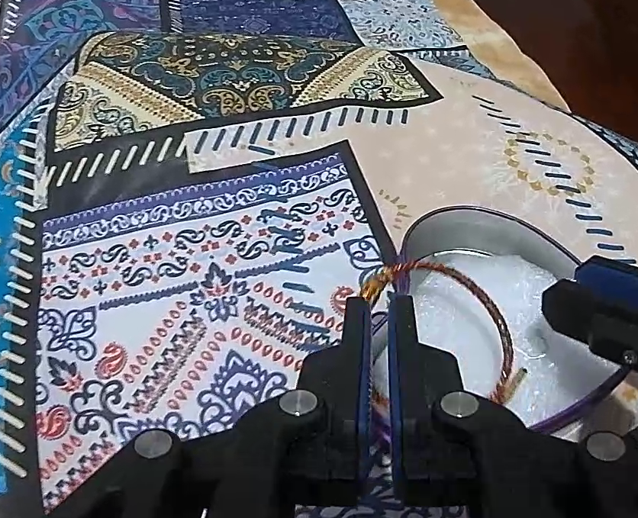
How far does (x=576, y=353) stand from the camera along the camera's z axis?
0.151m

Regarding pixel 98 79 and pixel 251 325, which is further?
pixel 98 79

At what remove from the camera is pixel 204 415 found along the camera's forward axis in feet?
0.572

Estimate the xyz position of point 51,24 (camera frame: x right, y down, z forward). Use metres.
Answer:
(-0.275, -0.215, 0.367)

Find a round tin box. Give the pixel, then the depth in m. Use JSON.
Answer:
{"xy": [536, 236], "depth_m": 0.173}

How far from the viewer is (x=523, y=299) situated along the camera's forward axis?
17.1 centimetres

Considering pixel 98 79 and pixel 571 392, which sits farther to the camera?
pixel 98 79

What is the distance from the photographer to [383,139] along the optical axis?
0.821 feet

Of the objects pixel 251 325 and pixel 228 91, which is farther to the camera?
pixel 228 91

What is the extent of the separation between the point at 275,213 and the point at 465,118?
129 mm

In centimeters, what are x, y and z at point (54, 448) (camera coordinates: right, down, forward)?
(-10.5, 7.7, 15.3)

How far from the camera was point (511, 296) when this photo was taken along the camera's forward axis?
173mm

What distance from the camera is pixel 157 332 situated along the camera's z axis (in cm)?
19.5

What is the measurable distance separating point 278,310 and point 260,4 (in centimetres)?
45.2

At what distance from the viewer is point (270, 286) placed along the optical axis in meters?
0.208

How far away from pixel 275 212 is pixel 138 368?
9.8 cm

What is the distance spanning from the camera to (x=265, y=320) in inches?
7.86

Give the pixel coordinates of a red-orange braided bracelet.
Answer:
(482, 305)

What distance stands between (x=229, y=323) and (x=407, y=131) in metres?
0.147
